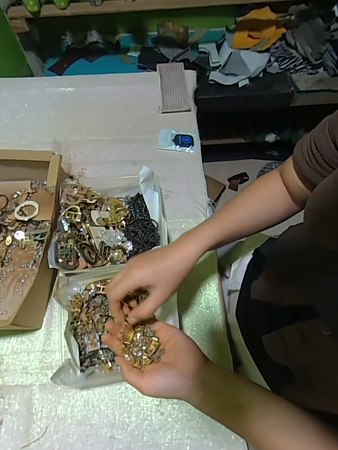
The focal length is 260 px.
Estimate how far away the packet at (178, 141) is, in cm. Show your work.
Edge pixels: (158, 139), (199, 143)
Real size ≈ 10.5 cm
Apparent size = sqrt((199 - 158)^2 + (143 - 139)^2) = 41 px
Depth = focal length * real size / apparent size = 260 * 10.5 / 41 = 66.6 cm
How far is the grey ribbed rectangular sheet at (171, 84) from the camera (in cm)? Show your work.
Edge pixels: (171, 62), (175, 112)
Real size ≈ 14.4 cm
Apparent size = sqrt((175 - 171)^2 + (112 - 62)^2) = 50 px
Depth = focal length * real size / apparent size = 260 * 14.4 / 50 = 74.9 cm
